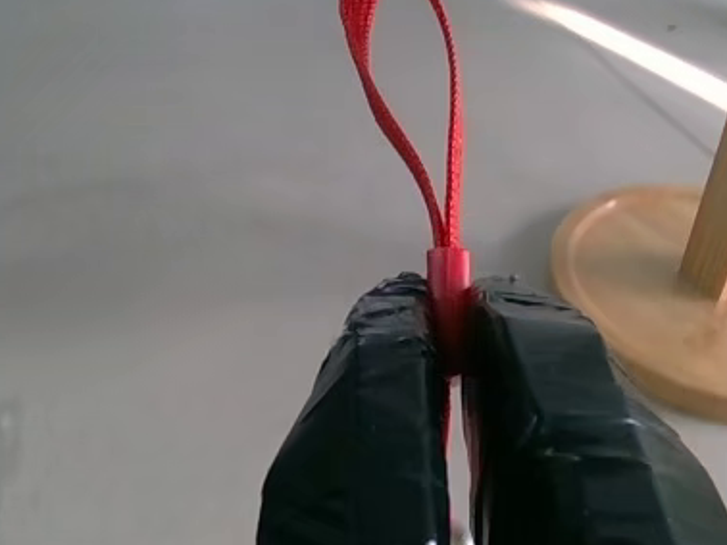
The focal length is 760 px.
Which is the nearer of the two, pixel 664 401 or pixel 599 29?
pixel 664 401

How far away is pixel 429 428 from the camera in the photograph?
0.211 ft

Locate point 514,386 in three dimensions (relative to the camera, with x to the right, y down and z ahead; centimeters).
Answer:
(1.4, 1.0, 6.9)

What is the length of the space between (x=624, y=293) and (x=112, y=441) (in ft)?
0.607

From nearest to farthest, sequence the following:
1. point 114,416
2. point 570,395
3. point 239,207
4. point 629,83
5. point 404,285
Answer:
point 570,395 < point 404,285 < point 114,416 < point 239,207 < point 629,83

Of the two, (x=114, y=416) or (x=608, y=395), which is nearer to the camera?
(x=608, y=395)

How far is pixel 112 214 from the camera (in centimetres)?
33.7

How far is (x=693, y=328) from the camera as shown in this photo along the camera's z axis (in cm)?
26.6

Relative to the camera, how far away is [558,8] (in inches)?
20.49

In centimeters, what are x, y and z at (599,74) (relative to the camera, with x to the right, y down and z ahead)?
(14.0, -11.8, 44.6)

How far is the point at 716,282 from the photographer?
273 millimetres

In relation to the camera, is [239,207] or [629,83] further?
[629,83]

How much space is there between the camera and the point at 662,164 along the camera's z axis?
1.209ft

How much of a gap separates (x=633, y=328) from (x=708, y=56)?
0.913 ft

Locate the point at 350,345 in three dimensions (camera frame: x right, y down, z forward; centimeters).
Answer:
(-0.1, 0.7, 7.6)

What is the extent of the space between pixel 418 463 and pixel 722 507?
2.5 centimetres

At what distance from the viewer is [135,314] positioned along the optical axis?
286mm

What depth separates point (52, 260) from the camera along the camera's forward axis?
313 mm

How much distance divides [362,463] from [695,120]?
399 mm

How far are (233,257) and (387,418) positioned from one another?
0.830 ft

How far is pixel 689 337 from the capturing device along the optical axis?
0.263m

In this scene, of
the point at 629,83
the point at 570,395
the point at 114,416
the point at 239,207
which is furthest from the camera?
the point at 629,83
